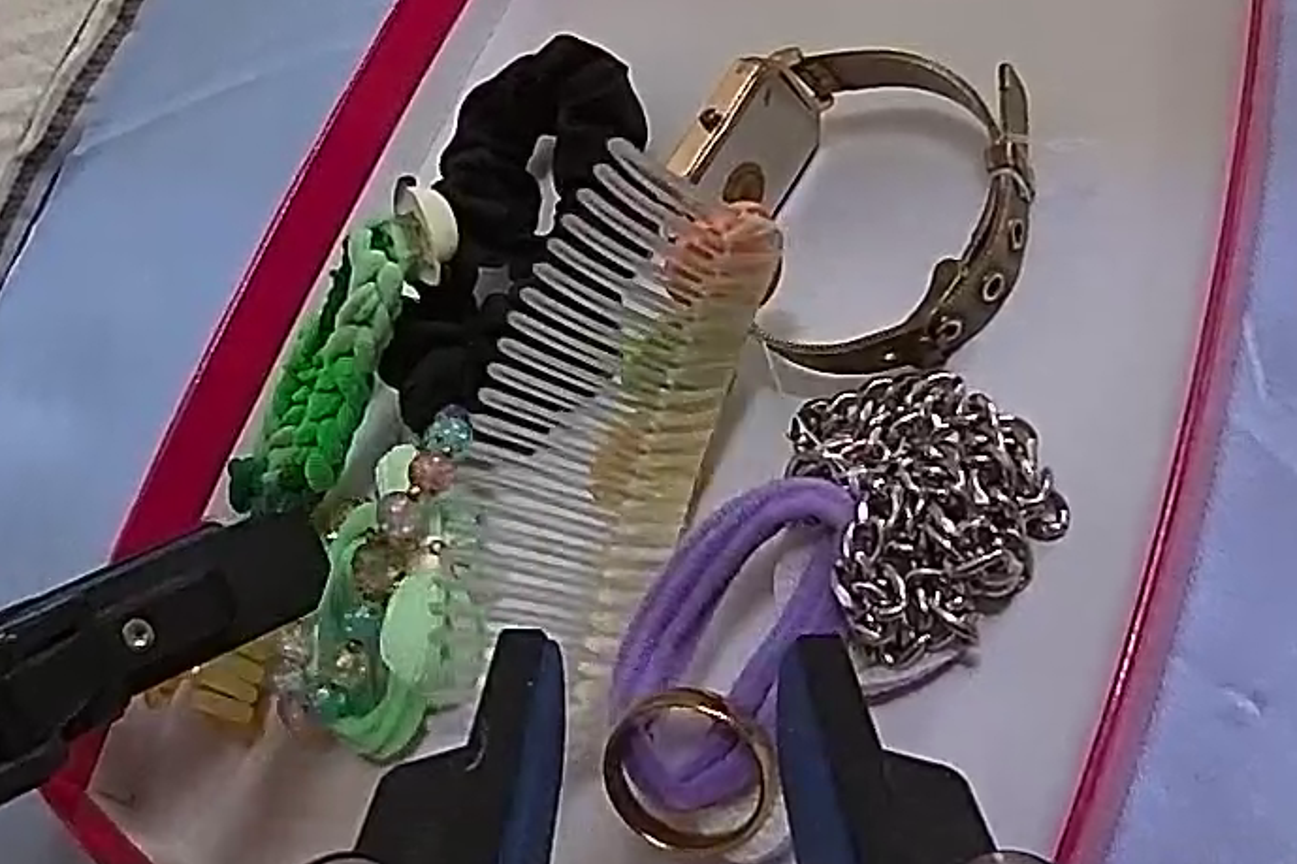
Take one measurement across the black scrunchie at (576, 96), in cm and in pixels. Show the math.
True span ≈ 8.0 cm
Opposite edges: (383, 379), (600, 48)
Apparent span = √((600 - 383)² + (379 - 48)²) = 396 px
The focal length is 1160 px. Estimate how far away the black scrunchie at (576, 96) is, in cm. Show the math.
Depth = focal length × true span / apparent span = 1160 × 8.0 / 396 = 23.4 cm
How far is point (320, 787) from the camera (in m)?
0.207
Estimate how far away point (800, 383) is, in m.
0.185
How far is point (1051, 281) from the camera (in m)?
0.166
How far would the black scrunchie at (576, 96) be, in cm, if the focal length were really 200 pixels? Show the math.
Depth = focal length × true span / apparent span = 200 × 8.0 / 396 = 4.0 cm
